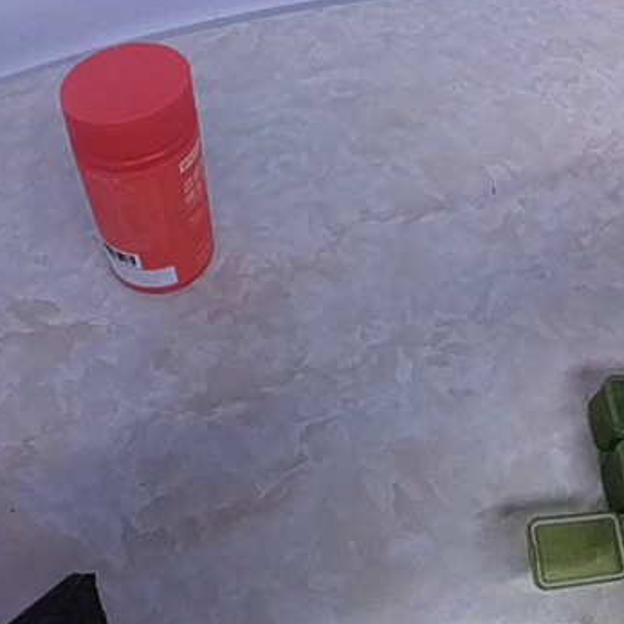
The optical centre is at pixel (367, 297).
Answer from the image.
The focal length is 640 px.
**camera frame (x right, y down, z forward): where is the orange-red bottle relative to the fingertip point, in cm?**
(-8.9, -12.2, 11.8)

